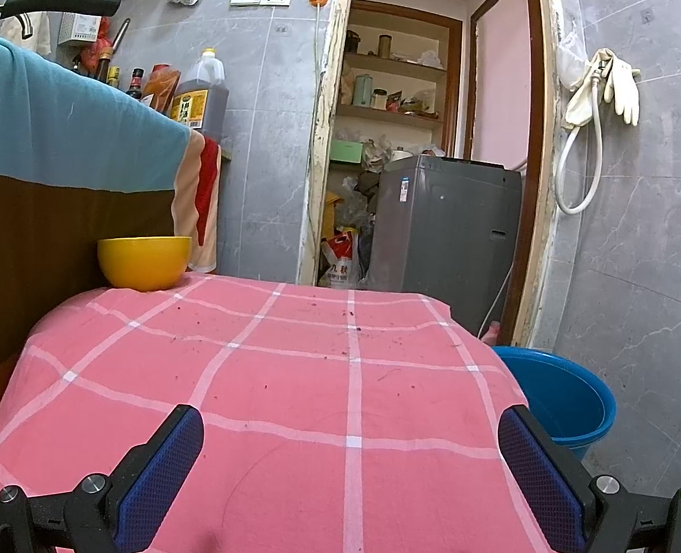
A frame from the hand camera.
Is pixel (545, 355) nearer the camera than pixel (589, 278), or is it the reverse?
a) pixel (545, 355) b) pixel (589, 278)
a
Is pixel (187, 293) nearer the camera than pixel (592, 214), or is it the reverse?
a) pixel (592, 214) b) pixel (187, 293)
b
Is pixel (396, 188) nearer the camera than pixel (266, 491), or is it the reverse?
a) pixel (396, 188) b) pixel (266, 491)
b
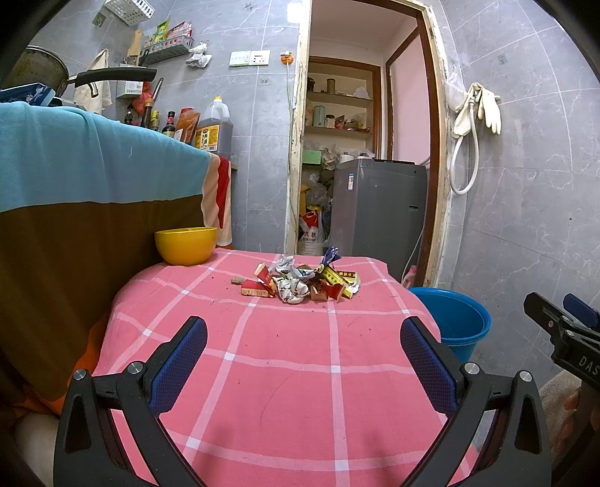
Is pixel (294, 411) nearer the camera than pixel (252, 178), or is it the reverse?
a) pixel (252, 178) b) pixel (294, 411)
b
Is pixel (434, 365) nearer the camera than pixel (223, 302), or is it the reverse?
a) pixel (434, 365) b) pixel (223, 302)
a
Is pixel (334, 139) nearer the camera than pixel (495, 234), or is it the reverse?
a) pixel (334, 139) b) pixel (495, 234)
b
